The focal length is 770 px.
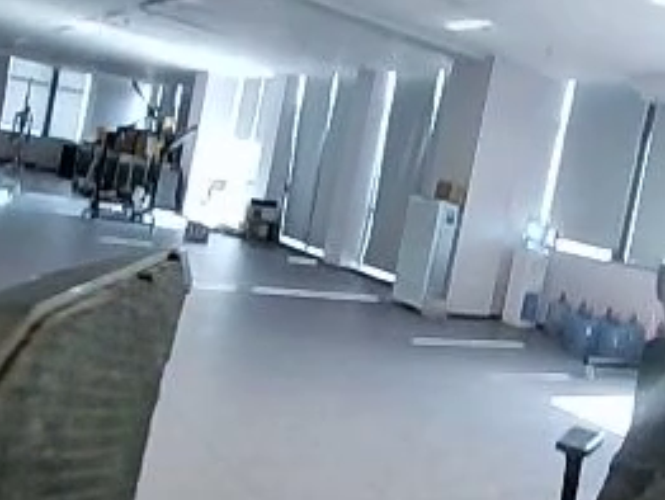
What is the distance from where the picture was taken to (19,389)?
68 mm

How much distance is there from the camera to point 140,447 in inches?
3.68

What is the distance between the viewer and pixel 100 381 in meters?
0.08

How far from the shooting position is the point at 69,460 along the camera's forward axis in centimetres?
7.6

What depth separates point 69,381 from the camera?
0.07 metres

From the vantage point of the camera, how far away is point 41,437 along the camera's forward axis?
0.233 ft

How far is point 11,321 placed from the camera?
7.1 centimetres
